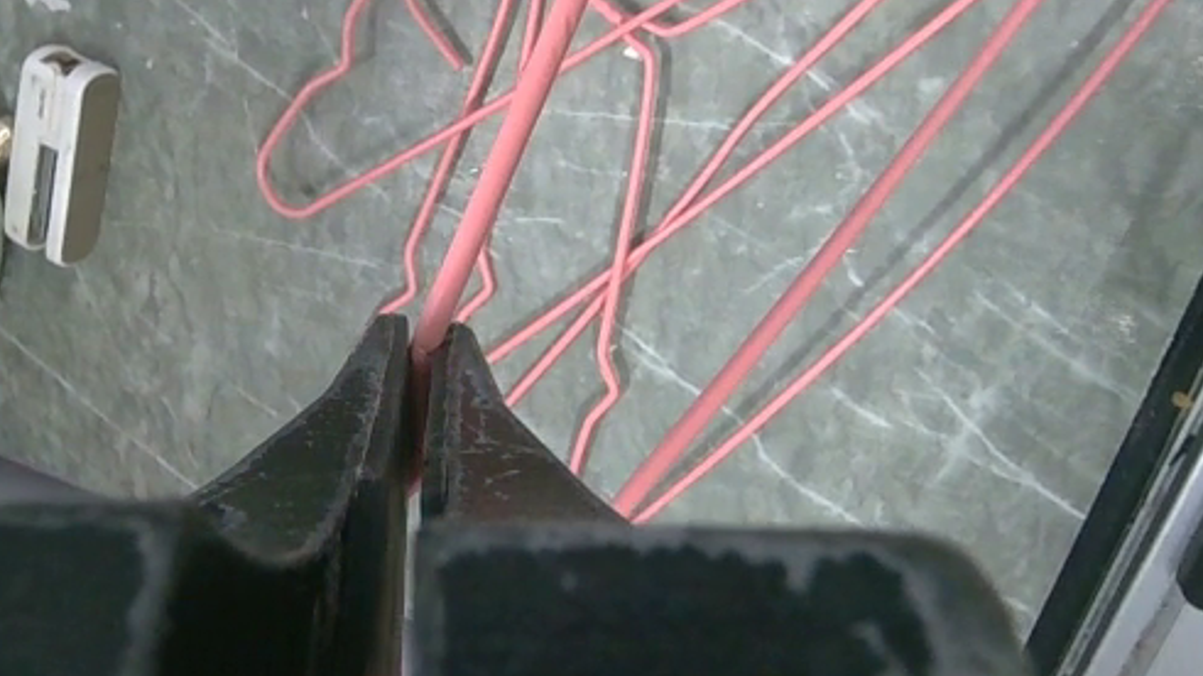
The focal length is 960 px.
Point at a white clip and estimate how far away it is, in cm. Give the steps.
Position in the image: (67, 99)
Endpoints: (14, 148), (108, 162)
Size in the image = √((108 − 14)² + (162 − 148)²) = 95 px
Physical size ≈ 4.4 cm
Depth = focal length × physical size ÷ size in the image = 960 × 4.4 ÷ 95 = 44.5 cm
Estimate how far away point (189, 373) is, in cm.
50.3
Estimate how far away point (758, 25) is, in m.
0.353
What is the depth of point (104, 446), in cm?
54.3
